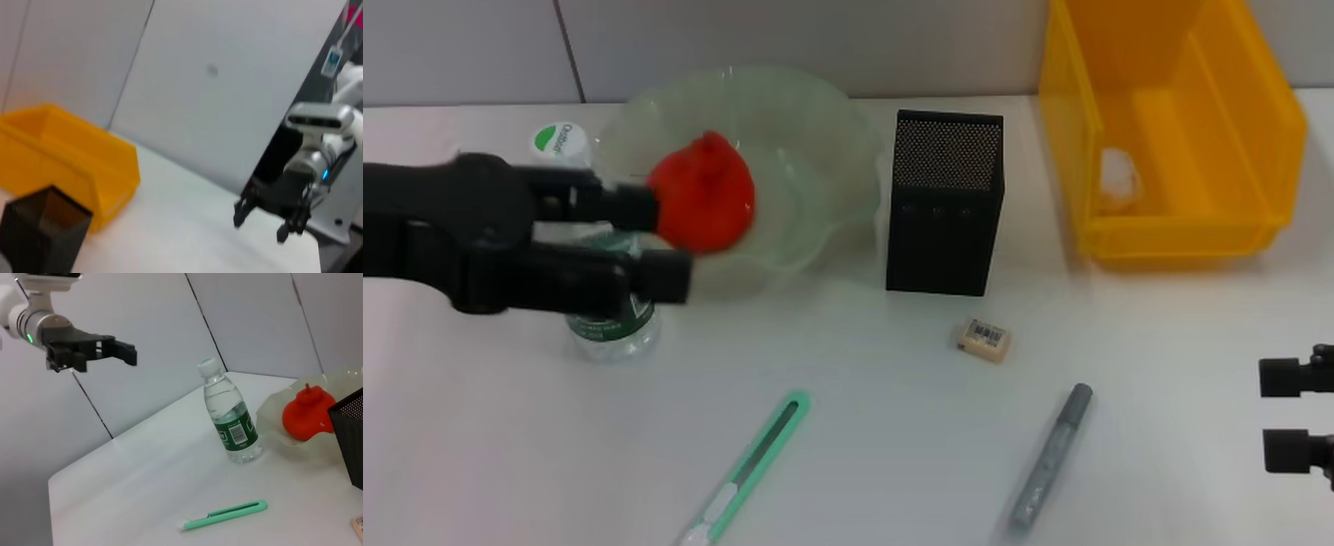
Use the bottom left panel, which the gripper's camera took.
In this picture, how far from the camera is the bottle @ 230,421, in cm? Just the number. 53.4
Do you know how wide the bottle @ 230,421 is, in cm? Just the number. 5.9
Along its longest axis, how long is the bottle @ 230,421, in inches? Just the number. 7.1
